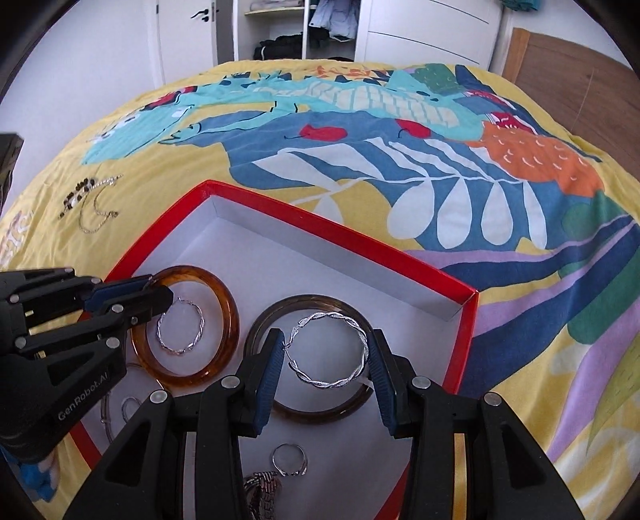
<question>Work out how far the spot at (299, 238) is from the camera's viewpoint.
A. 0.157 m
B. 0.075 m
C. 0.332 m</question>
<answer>A</answer>
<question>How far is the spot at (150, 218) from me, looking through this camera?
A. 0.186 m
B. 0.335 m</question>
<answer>A</answer>
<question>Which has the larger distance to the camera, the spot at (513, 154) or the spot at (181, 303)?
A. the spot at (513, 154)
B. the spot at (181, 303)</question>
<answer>A</answer>
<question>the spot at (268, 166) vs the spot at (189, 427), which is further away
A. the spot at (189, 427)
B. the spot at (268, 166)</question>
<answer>B</answer>
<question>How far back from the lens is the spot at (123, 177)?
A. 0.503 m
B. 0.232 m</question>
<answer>B</answer>
